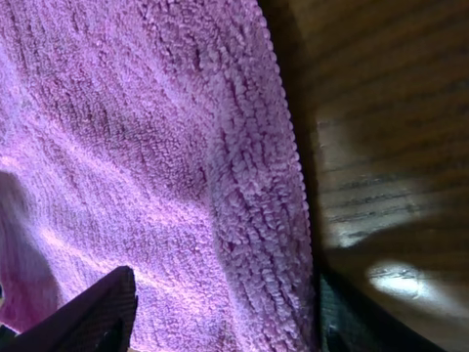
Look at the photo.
Input: Looking at the wrist camera feed, what's the up/down separation between the purple cloth at x=116, y=96 and the gripper's pointing line? Answer in metres. Format: JSON Positive means up.
Output: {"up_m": 0.048}
Input: distance left right from fingers to the purple cloth at x=116, y=96? Answer in metres. Format: JSON Positive means right.
Output: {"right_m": -0.041}
